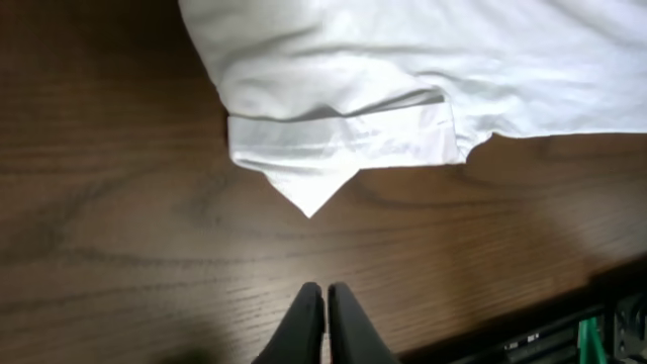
1. How much more distant than the spot at pixel [125, 48] is the spot at pixel [549, 96]? Answer in a sentence.
The distance from the camera to the spot at pixel [549, 96] minus the distance to the spot at pixel [125, 48] comes out to 10.2 centimeters.
2. dist the spot at pixel [627, 96] to the spot at pixel [493, 39]? Answer in a sentence.
The segment joining the spot at pixel [627, 96] and the spot at pixel [493, 39] has a length of 17.8 centimeters.
3. The spot at pixel [493, 39] and the spot at pixel [217, 129]: which one is nearer to the camera? Answer in a sentence.
Of the spot at pixel [493, 39] and the spot at pixel [217, 129], the camera is closer to the spot at pixel [217, 129].
4. Depth of the spot at pixel [298, 112] from the viewer? Answer in a sentence.
From the viewpoint of this photo, the spot at pixel [298, 112] is 23.0 centimeters away.
5. Distance of the spot at pixel [217, 129] relative to the spot at pixel [298, 112]? Answer in a sentence.
distance from the spot at pixel [298, 112] to the spot at pixel [217, 129] is roughly 5.6 centimeters
6. i need the depth for the spot at pixel [627, 96]
Answer in a sentence.
From the viewpoint of this photo, the spot at pixel [627, 96] is 32.8 centimeters away.
